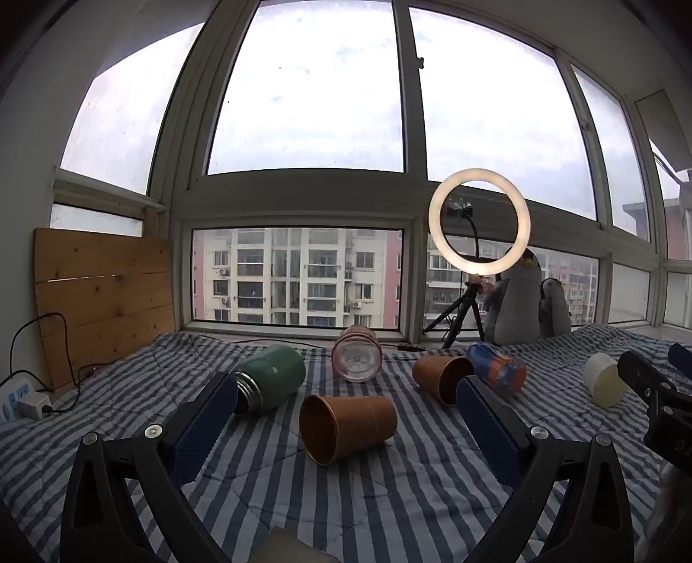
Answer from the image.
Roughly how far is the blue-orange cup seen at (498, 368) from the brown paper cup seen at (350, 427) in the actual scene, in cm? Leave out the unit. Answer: 27.3
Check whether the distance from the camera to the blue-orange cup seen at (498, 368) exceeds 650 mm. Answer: no
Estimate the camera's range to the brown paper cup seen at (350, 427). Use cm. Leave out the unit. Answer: 22.1
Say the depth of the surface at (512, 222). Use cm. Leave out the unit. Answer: 67.8
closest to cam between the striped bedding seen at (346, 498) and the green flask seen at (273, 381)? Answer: striped bedding
